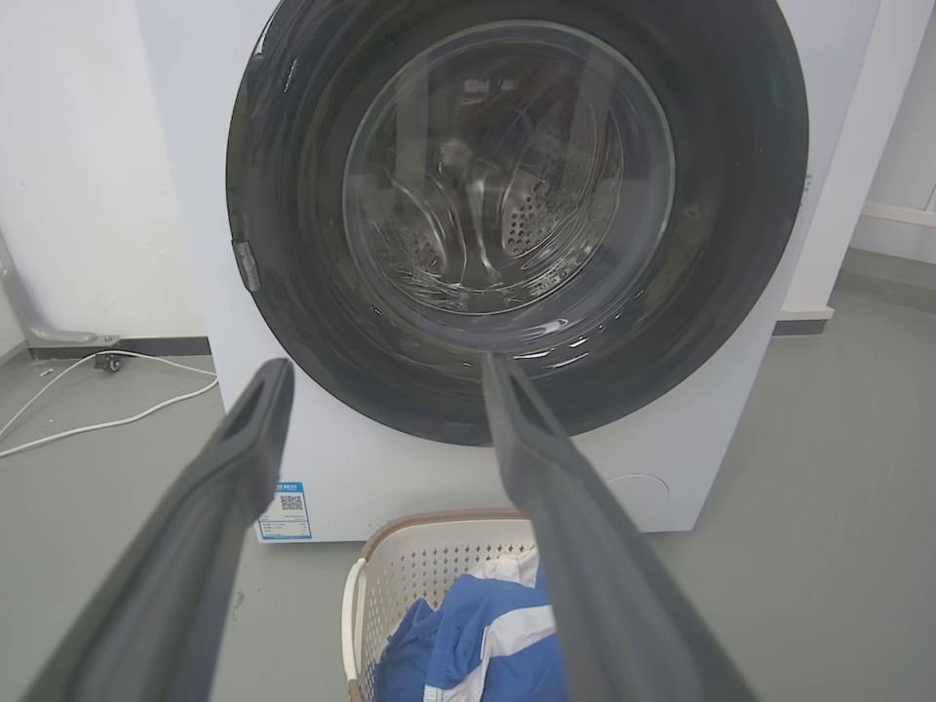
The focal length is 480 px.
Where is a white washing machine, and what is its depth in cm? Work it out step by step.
Pixel: (488, 174)
Edge pixels: (200, 271), (792, 271)
Span in pixels = 792 - 200 = 592 px
Physical span ≈ 59.1 cm
Distance from the camera = focal length × physical span / span in pixels = 480 × 59.1 / 592 = 47.9 cm
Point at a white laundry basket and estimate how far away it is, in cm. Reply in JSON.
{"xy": [428, 547], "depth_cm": 55.9}
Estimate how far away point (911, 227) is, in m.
1.431
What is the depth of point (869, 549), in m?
0.648
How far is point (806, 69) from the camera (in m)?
0.385
